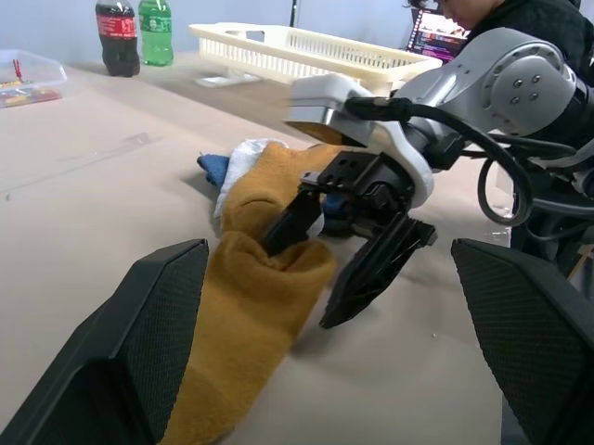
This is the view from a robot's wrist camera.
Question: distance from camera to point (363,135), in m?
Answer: ~0.207 meters.

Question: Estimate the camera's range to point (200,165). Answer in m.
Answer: ~0.346 meters.

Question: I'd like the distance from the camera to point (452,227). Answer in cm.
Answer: ~33.3 centimeters.

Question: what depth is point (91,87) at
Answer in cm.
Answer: ~56.3 centimeters.

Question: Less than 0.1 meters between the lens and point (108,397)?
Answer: Yes.

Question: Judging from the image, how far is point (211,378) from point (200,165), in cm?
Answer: ~22.1 centimeters.

